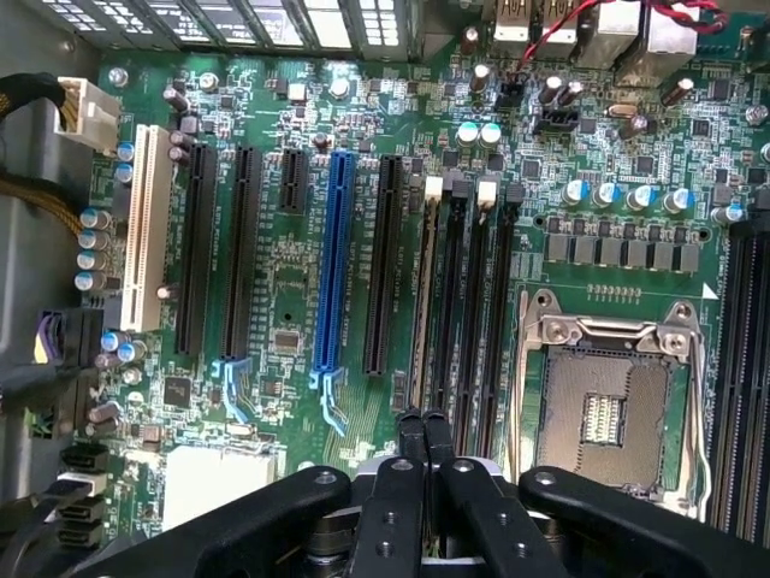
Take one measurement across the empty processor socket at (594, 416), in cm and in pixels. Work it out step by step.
Physical span ~ 4.7 cm
Endpoints: (543, 411), (659, 423)
Span in pixels = sqrt((659 - 543)**2 + (423 - 411)**2) = 117 px
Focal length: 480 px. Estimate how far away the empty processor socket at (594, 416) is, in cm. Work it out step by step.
Distance from the camera = focal length * physical span / span in pixels = 480 * 4.7 / 117 = 19.3 cm
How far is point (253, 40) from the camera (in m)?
0.196
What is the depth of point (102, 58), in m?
0.210
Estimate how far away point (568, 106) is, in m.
0.195
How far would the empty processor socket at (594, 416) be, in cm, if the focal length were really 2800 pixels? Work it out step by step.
Distance from the camera = focal length * physical span / span in pixels = 2800 * 4.7 / 117 = 112.5 cm
